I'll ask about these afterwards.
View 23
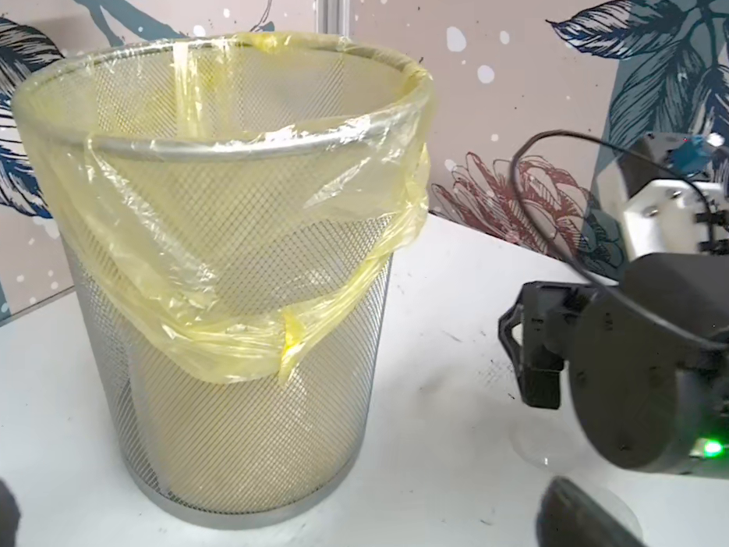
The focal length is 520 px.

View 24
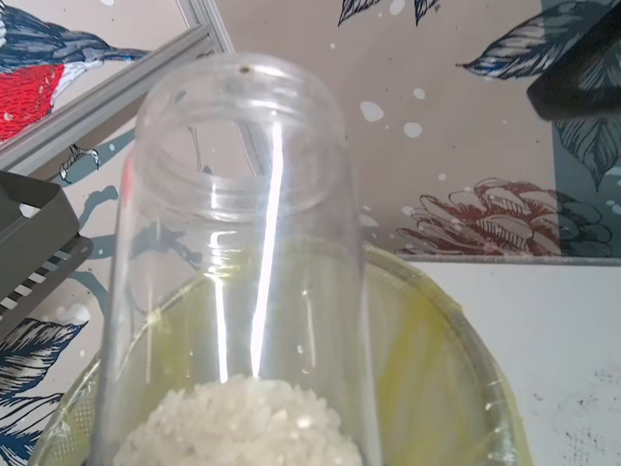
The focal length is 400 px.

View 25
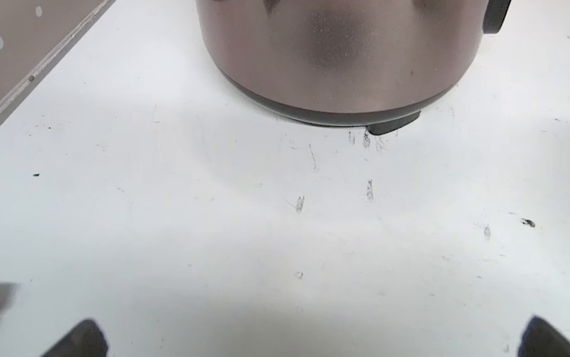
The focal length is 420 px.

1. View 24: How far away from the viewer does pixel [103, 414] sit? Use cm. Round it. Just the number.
7
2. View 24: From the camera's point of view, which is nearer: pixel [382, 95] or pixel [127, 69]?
pixel [127, 69]
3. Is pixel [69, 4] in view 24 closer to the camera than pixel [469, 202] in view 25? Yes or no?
No
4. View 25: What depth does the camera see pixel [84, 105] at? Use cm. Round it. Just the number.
29
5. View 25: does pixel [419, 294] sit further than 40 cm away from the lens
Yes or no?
No
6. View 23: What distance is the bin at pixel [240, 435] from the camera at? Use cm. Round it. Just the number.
34
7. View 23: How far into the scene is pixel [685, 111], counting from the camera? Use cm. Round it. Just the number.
61
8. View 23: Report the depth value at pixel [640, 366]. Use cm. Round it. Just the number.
21
